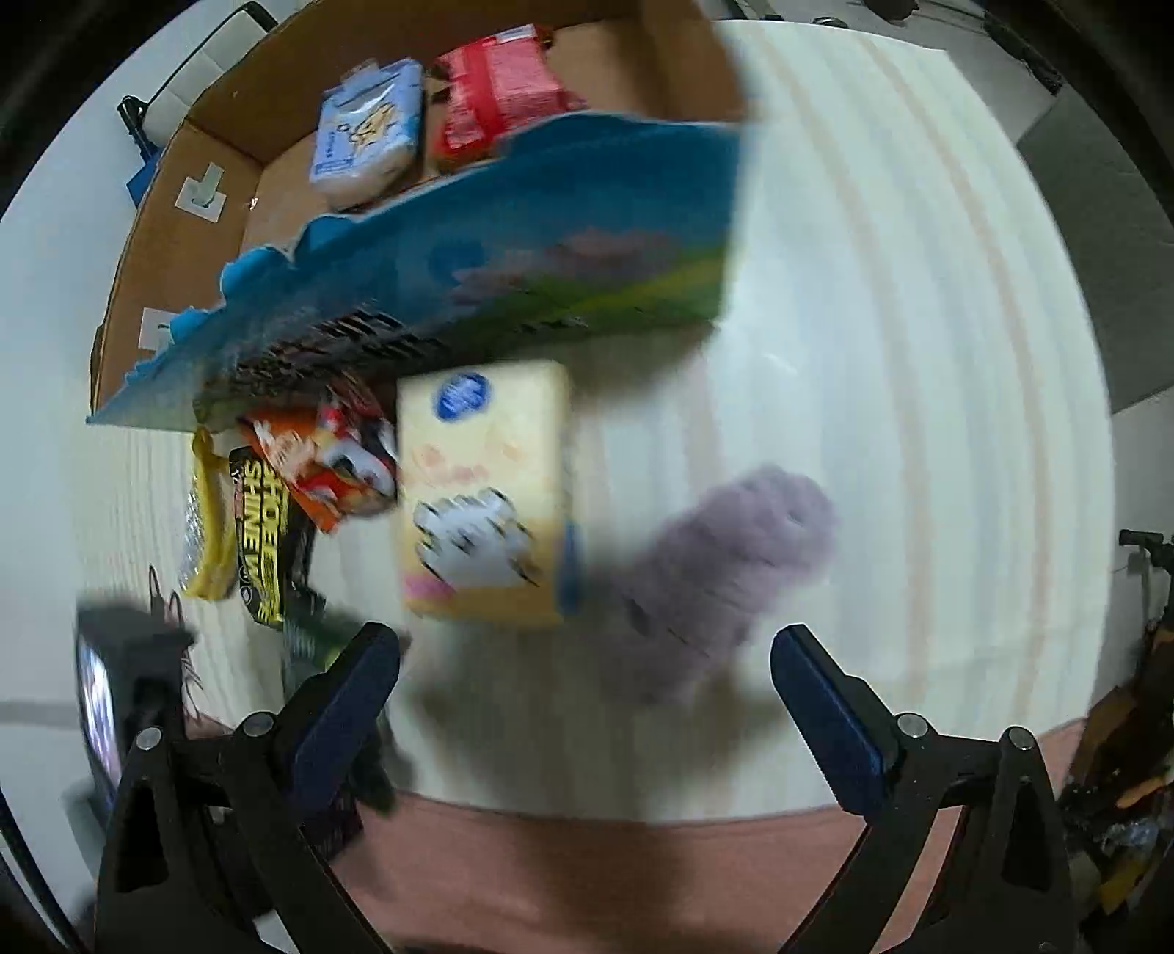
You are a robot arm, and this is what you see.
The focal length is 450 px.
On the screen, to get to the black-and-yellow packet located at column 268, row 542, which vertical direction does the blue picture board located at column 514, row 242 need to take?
down
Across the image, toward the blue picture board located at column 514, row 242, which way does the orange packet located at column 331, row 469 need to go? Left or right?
right
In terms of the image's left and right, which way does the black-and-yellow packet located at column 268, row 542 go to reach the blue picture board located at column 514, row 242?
right
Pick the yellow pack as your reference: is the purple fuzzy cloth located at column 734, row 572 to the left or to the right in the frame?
right
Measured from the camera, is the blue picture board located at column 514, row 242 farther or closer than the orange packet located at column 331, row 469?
closer
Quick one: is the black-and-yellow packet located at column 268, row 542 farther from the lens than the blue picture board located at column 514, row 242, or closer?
farther
